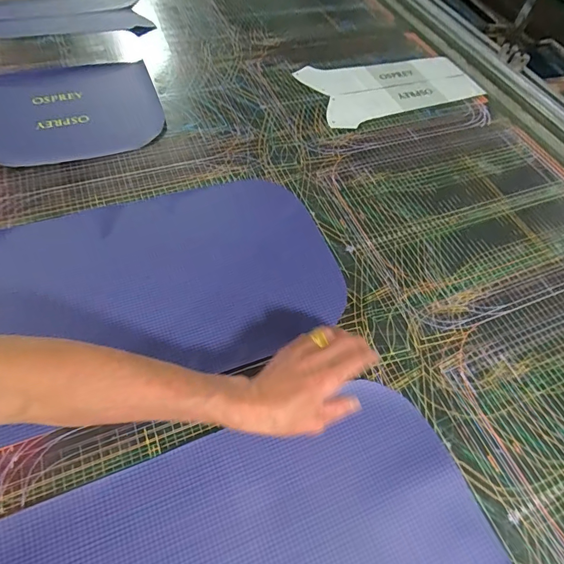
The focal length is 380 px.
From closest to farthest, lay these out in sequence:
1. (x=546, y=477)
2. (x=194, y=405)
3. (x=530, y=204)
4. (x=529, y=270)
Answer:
1. (x=194, y=405)
2. (x=546, y=477)
3. (x=529, y=270)
4. (x=530, y=204)

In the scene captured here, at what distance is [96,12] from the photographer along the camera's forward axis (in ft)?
2.97

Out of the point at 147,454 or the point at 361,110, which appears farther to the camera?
the point at 361,110

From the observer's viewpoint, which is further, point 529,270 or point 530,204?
point 530,204

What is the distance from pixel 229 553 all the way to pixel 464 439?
0.29 m

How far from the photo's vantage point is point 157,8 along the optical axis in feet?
2.92

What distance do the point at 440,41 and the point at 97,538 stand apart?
1.15 metres

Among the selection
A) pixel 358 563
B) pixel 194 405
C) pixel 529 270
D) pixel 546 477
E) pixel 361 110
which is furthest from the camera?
pixel 361 110

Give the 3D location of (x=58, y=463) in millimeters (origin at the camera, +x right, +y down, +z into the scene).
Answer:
(-238, 193, 402)

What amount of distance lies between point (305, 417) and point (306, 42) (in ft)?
2.76

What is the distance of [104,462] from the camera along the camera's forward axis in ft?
1.33

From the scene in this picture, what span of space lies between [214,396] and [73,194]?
1.441 ft

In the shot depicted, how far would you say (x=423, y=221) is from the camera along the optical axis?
24.52 inches

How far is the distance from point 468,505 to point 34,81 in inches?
39.03

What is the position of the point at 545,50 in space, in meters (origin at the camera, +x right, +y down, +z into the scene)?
(1.118, -0.983, 1.601)

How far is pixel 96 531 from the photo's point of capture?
38.5 cm

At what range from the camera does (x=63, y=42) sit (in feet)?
2.72

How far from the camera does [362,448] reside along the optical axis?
1.419ft

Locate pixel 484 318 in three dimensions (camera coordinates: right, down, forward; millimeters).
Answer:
(288, 52, 536)

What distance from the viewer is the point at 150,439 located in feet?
1.38

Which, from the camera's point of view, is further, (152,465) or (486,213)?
(486,213)

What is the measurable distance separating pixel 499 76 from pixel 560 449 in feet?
2.58

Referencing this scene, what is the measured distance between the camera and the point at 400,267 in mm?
575
